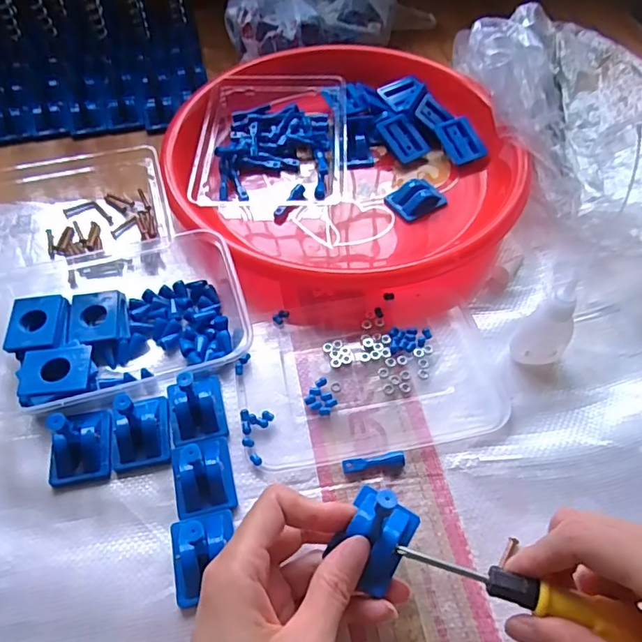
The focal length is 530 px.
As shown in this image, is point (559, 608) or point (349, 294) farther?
point (349, 294)

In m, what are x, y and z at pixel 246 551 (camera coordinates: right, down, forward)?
(-0.033, 0.101, 0.235)

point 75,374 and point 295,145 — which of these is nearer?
point 75,374

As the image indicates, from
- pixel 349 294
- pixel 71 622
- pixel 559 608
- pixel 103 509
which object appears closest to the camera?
pixel 559 608

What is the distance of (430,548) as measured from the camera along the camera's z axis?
0.297 meters

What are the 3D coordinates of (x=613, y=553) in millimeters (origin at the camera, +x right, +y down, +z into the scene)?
(121, 96, 221)

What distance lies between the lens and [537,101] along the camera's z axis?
41.6 centimetres

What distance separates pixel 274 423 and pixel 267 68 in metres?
0.378

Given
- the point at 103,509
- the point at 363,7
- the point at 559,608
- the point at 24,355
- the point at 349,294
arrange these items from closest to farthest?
the point at 559,608 → the point at 103,509 → the point at 24,355 → the point at 349,294 → the point at 363,7

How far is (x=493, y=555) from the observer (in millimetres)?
294

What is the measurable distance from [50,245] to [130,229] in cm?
6.3

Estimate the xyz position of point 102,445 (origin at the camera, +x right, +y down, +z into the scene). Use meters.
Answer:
(-0.131, 0.075, 0.321)

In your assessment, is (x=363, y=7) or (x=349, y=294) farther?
(x=363, y=7)

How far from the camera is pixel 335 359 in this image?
36.0 cm

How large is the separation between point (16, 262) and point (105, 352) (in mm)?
130

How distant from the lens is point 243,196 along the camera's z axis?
17.74 inches

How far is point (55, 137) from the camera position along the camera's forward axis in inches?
20.38

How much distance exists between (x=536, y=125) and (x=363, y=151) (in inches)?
5.70

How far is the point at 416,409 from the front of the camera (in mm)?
344

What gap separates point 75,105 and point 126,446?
360 millimetres

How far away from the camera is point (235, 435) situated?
0.337 meters

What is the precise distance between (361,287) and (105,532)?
233 millimetres

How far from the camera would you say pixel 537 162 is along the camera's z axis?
0.435 m
